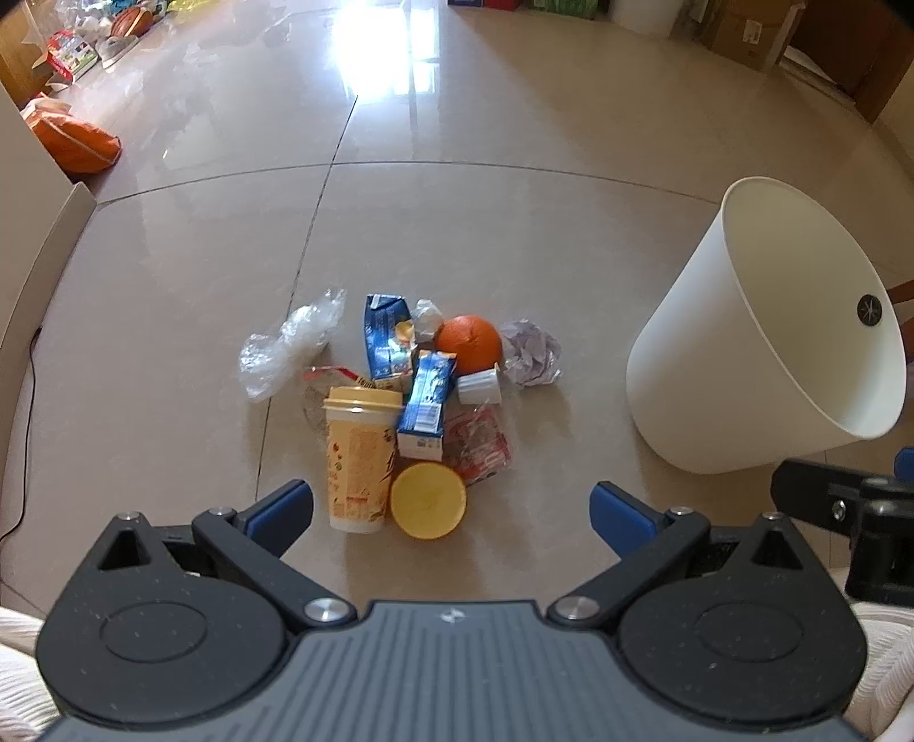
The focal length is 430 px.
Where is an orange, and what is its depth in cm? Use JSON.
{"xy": [468, 336], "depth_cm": 46.4}
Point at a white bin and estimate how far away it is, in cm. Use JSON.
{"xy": [757, 362], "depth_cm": 22.4}
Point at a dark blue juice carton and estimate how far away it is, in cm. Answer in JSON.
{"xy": [420, 431], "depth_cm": 38.4}
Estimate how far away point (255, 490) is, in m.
0.44
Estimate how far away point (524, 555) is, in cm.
42.0
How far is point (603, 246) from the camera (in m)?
0.55
